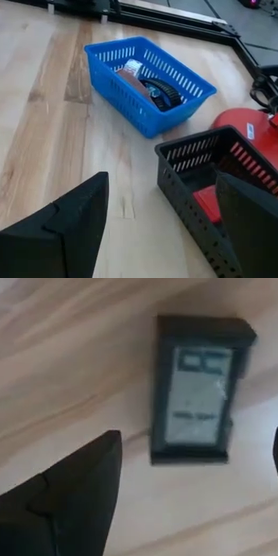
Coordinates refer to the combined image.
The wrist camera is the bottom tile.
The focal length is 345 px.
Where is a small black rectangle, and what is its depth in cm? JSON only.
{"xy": [194, 390], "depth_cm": 13.2}
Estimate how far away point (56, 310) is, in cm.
12.6
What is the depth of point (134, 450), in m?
0.169
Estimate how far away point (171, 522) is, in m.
0.205
